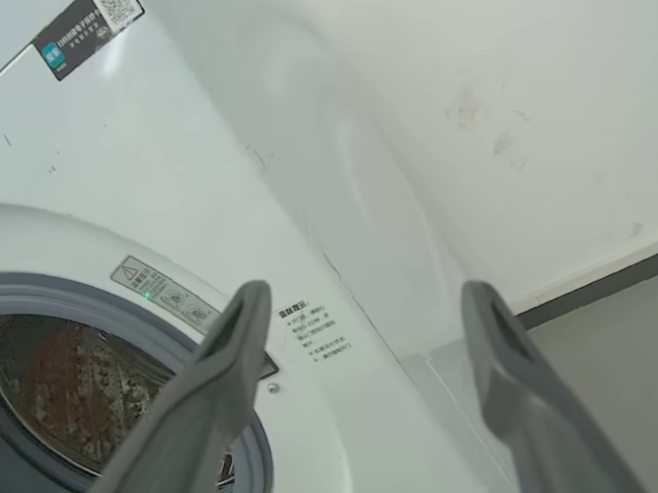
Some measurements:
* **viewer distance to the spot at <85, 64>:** 276 millimetres
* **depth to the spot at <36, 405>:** 584 millimetres
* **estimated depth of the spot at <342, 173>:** 442 millimetres
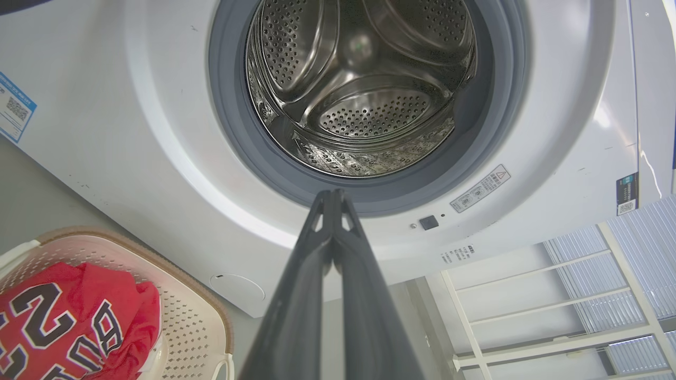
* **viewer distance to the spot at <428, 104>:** 681 millimetres
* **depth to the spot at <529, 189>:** 321 millimetres
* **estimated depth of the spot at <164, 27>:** 265 millimetres
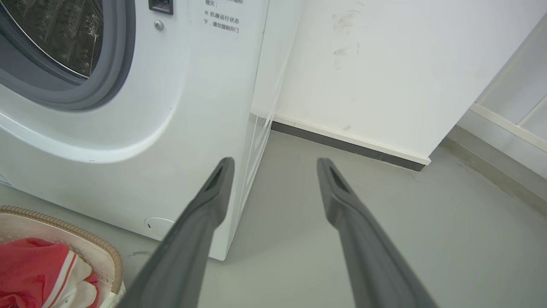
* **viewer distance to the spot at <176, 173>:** 300 millimetres
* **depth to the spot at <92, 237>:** 323 millimetres
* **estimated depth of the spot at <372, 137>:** 880 millimetres
